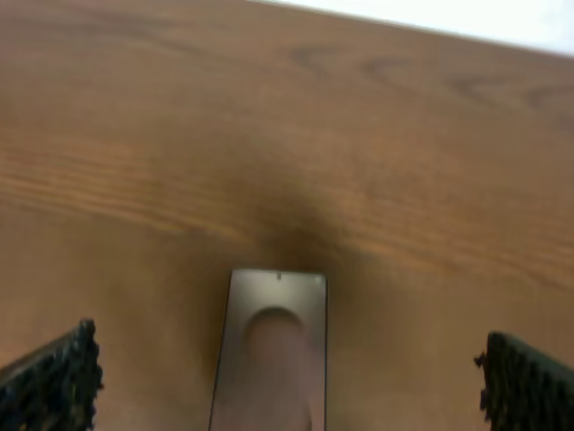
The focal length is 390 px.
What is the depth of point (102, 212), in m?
0.32
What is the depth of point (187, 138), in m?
0.37
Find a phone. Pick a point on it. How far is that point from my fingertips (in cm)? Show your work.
Where the fingertips would meet: at (297, 353), depth: about 9.5 cm
Phone: at (269, 393), depth: about 26.7 cm
Forward = object depth - fingertip depth = 26.7 - 9.5 = 17.2 cm
Right of the fingertips: about -2.1 cm
Down from the fingertips: about 8.9 cm
Distance = sqrt(forward^2 + right^2 + down^2) = sqrt(17.2^2 + (-2.1)^2 + 8.9^2) = 19.5 cm
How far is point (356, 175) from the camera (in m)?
0.37
